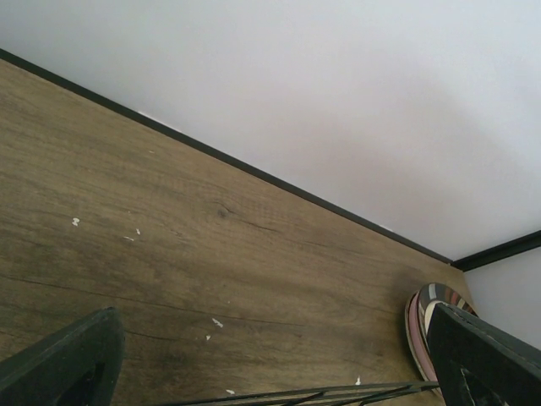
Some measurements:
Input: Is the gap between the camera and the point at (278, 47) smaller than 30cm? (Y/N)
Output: N
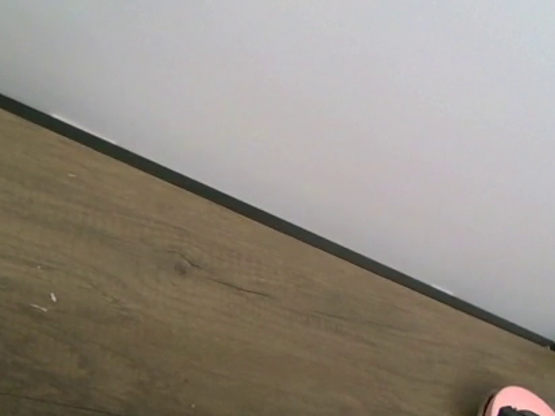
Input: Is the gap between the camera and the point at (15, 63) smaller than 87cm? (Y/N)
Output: Y
